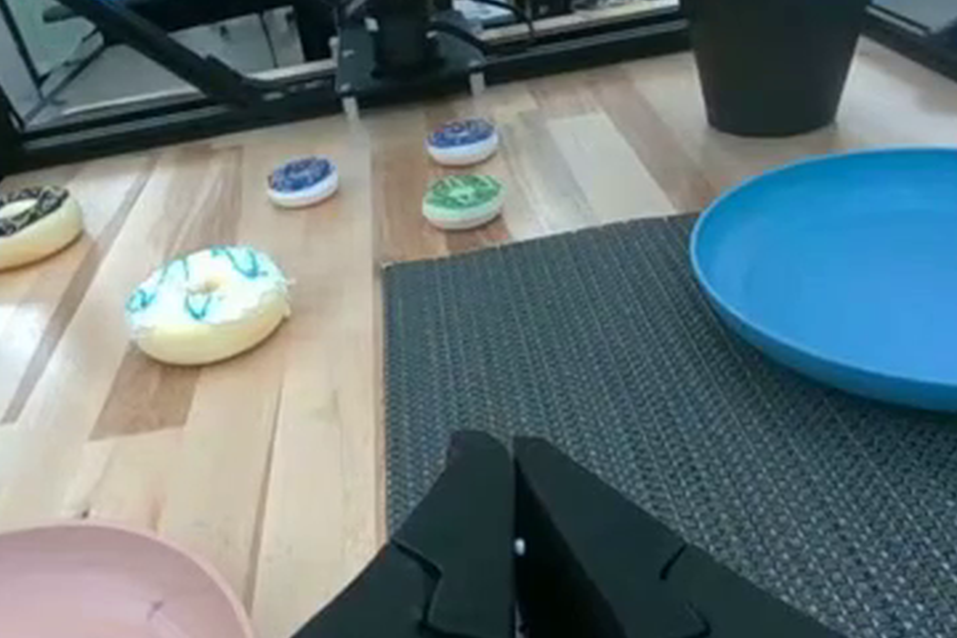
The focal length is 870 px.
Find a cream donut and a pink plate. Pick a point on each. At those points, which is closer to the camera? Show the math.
Cream donut: at (206, 304), depth ~ 42.7 cm
Pink plate: at (83, 588), depth ~ 30.1 cm
Comparison: 30.1 < 42.7
Closer: pink plate
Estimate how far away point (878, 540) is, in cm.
27.9
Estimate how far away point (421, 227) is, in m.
0.531
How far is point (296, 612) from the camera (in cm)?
29.4
